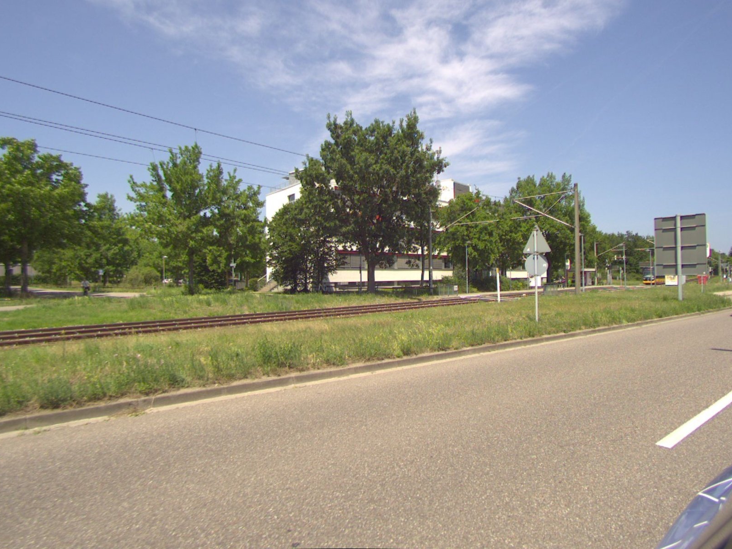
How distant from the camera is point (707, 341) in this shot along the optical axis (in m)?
10.9

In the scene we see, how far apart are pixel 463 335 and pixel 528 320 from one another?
3.66 meters

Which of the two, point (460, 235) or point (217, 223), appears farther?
point (460, 235)

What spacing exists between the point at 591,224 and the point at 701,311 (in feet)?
159

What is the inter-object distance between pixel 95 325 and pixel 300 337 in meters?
10.3

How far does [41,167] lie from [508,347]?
38.4 m

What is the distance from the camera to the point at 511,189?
2645 inches

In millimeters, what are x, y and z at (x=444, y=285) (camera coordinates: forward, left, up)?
(35249, -5979, -820)

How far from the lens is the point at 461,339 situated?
9.43 meters

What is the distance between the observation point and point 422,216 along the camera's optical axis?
35537 millimetres

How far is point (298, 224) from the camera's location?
111 feet

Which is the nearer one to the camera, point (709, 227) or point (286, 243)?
point (709, 227)

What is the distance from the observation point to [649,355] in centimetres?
891

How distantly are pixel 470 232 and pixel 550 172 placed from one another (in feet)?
85.2

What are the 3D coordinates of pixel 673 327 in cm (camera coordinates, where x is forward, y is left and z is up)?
(1407, -923, -155)

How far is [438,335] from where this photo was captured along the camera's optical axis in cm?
872

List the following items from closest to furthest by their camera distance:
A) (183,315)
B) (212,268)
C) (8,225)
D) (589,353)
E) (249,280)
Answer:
(589,353), (183,315), (8,225), (212,268), (249,280)

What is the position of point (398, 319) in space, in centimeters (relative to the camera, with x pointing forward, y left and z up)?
(1351, -96, -129)

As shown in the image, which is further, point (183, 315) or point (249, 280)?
point (249, 280)

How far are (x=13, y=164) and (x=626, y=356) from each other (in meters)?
39.3

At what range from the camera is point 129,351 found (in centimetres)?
710

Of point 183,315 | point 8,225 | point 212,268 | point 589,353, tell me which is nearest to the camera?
point 589,353

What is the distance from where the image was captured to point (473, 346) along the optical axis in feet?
30.0
